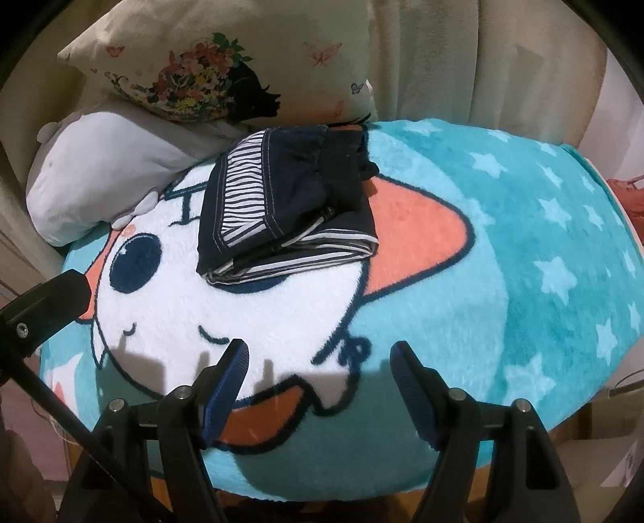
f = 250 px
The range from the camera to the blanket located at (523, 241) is 18.4 cm.
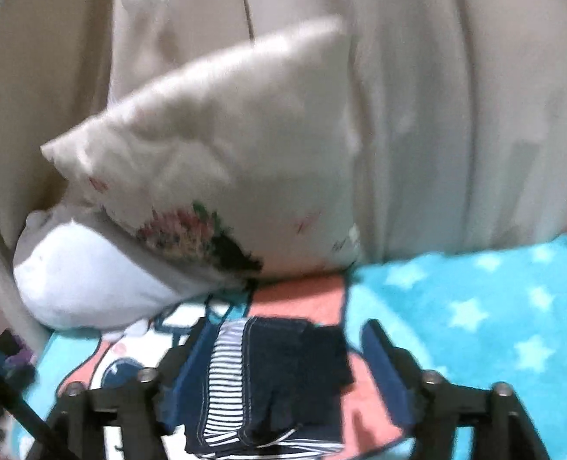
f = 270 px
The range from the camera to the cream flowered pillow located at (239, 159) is 21.9 cm.
